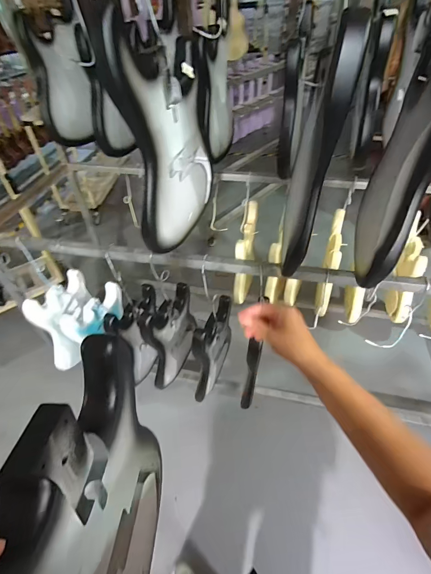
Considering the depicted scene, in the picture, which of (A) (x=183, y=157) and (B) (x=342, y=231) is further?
(B) (x=342, y=231)

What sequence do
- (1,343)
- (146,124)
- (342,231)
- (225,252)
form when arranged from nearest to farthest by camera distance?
1. (146,124)
2. (342,231)
3. (1,343)
4. (225,252)

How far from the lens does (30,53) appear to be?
0.974 meters

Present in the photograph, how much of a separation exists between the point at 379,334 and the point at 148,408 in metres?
1.133

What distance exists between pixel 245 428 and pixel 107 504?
40.39 inches

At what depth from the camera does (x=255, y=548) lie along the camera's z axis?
104.7 centimetres

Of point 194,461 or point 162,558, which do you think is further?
point 194,461

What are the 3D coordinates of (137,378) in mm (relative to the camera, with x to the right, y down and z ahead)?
(-312, 366, 1217)

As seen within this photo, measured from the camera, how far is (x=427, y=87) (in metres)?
0.491

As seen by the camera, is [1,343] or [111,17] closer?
[111,17]

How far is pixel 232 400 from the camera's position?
128.3cm

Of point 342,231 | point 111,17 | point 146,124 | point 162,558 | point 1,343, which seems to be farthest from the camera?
point 1,343

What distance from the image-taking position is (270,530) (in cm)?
107.3

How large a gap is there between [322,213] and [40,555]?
1.849 meters

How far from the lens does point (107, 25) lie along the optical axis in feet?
1.384

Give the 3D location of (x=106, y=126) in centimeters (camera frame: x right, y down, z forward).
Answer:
(-38.8, -57.0, 107.9)

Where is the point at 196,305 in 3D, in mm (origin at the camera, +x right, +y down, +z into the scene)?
(-117, 115, 1914)

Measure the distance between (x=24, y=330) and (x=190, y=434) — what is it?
117.7cm

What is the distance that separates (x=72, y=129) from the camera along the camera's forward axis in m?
1.148

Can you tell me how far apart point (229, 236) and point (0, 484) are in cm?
203.9

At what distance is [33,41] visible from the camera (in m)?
0.963

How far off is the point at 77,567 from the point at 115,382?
155 millimetres

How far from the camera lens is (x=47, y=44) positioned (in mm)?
1002
